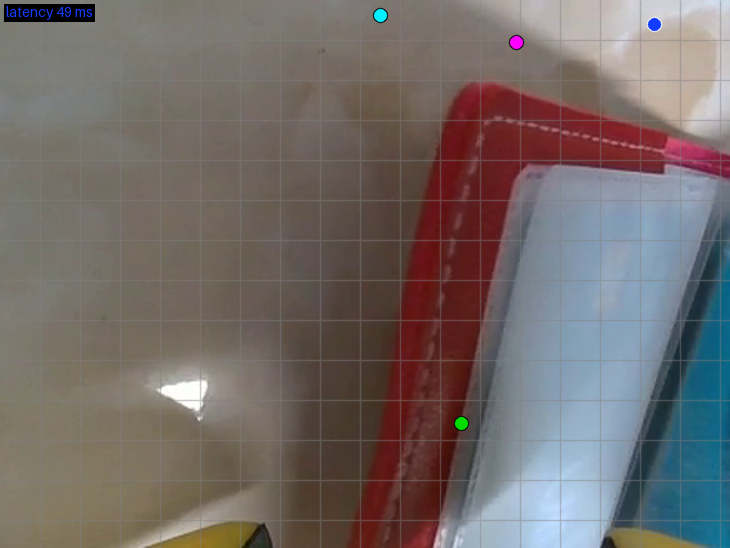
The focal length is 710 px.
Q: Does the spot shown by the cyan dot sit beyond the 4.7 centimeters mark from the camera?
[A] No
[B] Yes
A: [B] Yes
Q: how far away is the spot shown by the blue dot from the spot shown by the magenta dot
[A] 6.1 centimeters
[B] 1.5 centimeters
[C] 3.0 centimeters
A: [C] 3.0 centimeters
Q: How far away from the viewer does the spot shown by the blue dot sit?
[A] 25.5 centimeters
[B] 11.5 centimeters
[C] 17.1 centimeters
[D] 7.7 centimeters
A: [B] 11.5 centimeters
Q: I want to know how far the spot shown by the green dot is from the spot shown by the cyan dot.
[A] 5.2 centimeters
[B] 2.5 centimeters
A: [A] 5.2 centimeters
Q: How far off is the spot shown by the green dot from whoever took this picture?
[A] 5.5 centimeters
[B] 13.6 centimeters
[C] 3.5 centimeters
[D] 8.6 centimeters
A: [D] 8.6 centimeters
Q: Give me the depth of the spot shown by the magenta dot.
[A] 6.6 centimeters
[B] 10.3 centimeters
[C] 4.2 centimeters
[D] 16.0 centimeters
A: [B] 10.3 centimeters
